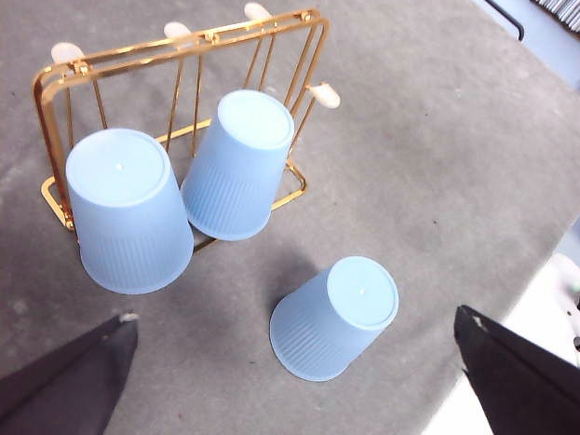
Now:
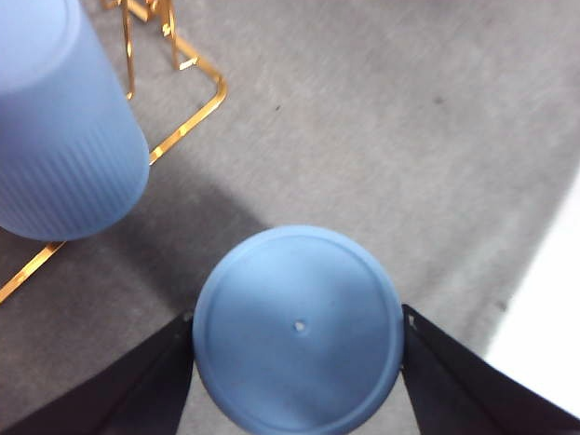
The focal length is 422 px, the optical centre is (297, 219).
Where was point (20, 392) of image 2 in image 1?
[160, 326]
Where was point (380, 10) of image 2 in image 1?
[403, 164]
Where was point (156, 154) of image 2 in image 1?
hidden
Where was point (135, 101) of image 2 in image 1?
hidden
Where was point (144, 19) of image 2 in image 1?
hidden
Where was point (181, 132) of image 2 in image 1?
[278, 204]
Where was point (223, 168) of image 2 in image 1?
[298, 229]
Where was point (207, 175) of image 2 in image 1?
[288, 231]
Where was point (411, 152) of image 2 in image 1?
[414, 247]
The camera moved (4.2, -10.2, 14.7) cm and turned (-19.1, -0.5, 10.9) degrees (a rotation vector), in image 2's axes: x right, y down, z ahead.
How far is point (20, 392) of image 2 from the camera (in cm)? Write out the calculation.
Match in image 1: (160, 326)
Lens distortion: small
Corrected for the turn = (160, 326) rotated by (19.1, 0.5, -10.9) degrees = (178, 206)
Disparity in y = 206 - 392 = -186 px
Pixels from centre = 206 - 219 = -13 px
Depth = (focal length * move down - pixels from centre * move ahead) / disparity = (422 * (-10.2) - (-13) * 14.7) / (-186) = (-4304.4 - (-191.1)) / (-186) = -4113.3 / (-186) = 22.1 cm
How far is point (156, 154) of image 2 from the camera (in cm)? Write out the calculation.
Match in image 1: hidden, so can't triangulate
Estimated depth ~ 27.2 cm
